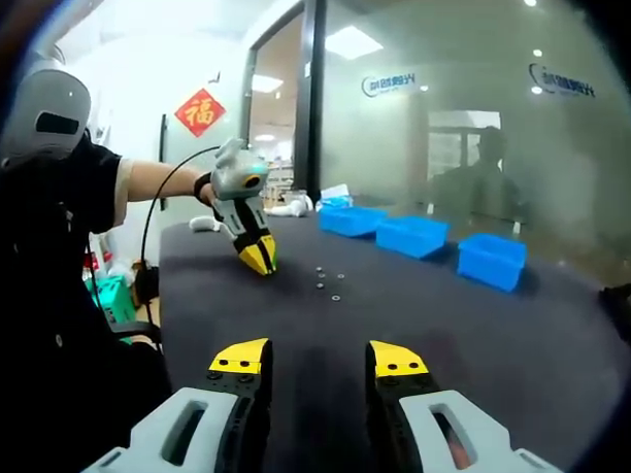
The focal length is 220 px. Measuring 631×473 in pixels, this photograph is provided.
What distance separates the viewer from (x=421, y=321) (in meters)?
0.20

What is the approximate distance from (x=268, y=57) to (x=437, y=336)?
2113mm

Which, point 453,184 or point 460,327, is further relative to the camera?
point 453,184

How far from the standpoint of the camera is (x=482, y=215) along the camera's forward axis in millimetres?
489

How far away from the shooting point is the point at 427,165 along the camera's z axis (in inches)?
23.73

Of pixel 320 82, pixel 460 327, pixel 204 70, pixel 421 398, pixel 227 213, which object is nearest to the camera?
pixel 421 398

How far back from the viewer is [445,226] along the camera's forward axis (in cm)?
44.5

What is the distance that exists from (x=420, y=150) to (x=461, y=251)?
1.467 feet

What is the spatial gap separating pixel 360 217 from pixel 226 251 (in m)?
0.31

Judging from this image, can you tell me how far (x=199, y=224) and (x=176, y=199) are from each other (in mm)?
1278

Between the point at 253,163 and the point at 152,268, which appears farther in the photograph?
the point at 152,268

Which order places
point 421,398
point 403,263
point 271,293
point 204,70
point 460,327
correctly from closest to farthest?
1. point 421,398
2. point 460,327
3. point 271,293
4. point 403,263
5. point 204,70

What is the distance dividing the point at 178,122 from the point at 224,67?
63.4 cm

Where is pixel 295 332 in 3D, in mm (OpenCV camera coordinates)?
(-19, 90, 191)

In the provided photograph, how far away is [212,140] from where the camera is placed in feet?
5.03

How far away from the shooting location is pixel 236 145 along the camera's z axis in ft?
0.88

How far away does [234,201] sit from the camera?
12.42 inches

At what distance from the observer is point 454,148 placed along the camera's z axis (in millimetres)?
518

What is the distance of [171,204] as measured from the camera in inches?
58.71

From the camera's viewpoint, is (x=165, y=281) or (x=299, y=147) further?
(x=299, y=147)

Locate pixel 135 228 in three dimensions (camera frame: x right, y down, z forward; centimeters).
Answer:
(-149.9, -7.5, 136.0)

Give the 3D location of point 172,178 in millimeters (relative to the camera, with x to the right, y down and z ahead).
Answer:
(-249, -101, 312)

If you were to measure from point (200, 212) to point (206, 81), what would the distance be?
115.3cm
